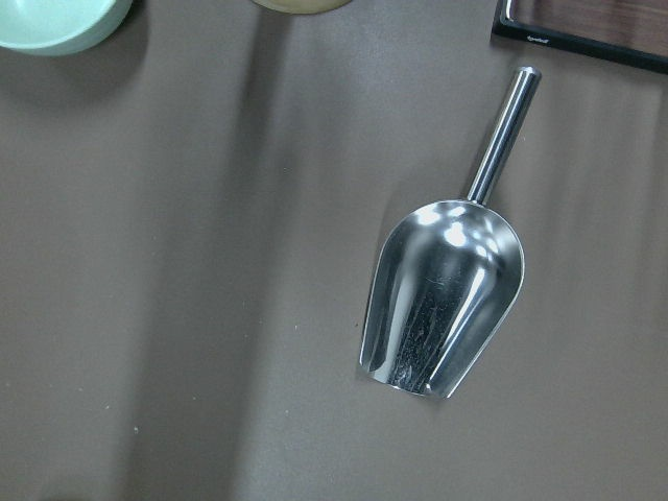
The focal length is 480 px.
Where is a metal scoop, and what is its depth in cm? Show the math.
Location: (451, 265)
Edge pixels: (427, 205), (523, 268)
Apparent size = √((523 − 427)² + (268 − 205)²) = 115 px
Physical size ≈ 7.8 cm
Distance from the camera = focal length × physical size / apparent size = 480 × 7.8 / 115 = 32.6 cm
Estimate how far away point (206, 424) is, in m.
0.363
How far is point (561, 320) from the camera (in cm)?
36.8
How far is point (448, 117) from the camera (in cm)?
36.9
